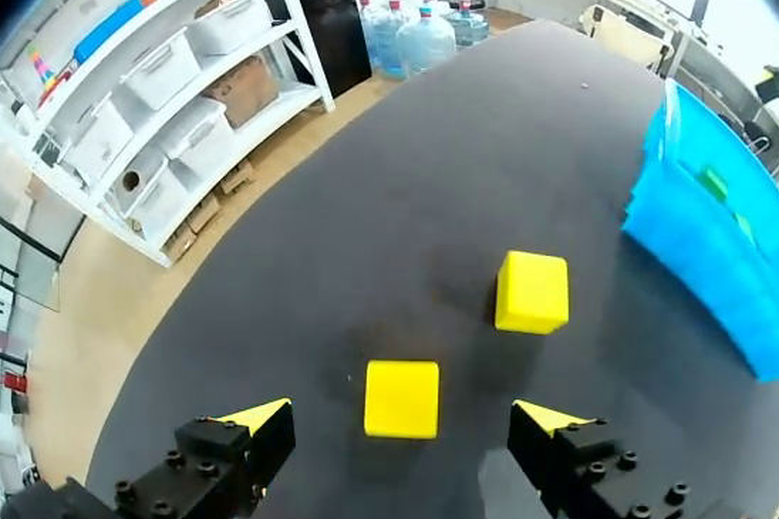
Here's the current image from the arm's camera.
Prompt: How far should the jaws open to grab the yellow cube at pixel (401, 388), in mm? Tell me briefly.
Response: For the yellow cube at pixel (401, 388), the width is 29 mm.

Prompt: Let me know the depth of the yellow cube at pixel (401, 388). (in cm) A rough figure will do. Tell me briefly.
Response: The yellow cube at pixel (401, 388) sits 12 cm from the camera.

